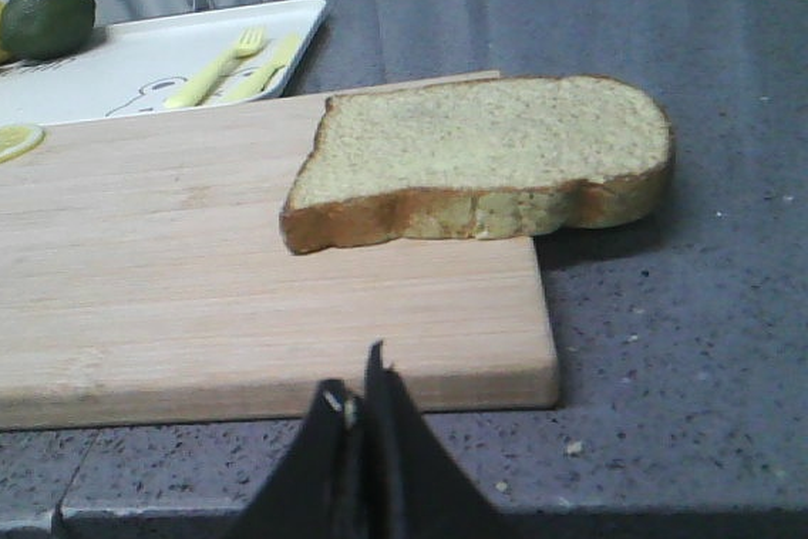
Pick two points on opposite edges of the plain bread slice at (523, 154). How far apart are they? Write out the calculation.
True size ≈ 14.0 cm
Opposite edges: (299, 171), (672, 143)
Size in pixels = sqrt((672 - 299)^2 + (171 - 143)^2) = 374 px
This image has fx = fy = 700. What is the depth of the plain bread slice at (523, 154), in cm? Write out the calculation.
Distance from the camera = focal length * true size / size in pixels = 700 * 14.0 / 374 = 26.2 cm
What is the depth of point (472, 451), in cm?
18.9
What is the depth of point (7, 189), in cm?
36.2
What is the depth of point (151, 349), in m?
0.227
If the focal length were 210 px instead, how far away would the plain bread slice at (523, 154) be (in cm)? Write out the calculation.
Distance from the camera = focal length * true size / size in pixels = 210 * 14.0 / 374 = 7.9 cm
